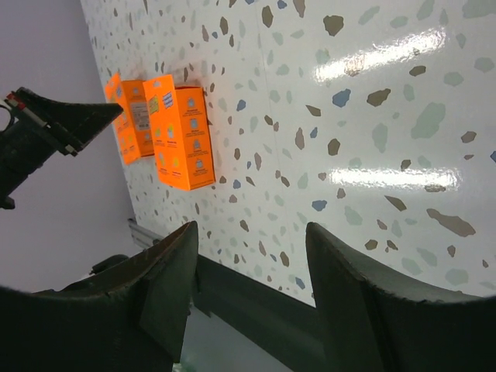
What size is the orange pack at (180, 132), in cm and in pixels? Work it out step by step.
Actual size ~ 14.7 cm
Opposite edges: (171, 75), (189, 190)
Size in pixels = sqrt((189 - 171)**2 + (190 - 75)**2) = 116 px
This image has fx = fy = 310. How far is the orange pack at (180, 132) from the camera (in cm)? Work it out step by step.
Distance from the camera = focal length * actual size / size in pixels = 310 * 14.7 / 116 = 39.3 cm
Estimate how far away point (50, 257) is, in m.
0.748
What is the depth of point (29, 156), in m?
0.388
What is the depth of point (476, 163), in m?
0.188
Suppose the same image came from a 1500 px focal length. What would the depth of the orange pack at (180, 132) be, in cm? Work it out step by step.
Distance from the camera = focal length * actual size / size in pixels = 1500 * 14.7 / 116 = 190.1 cm
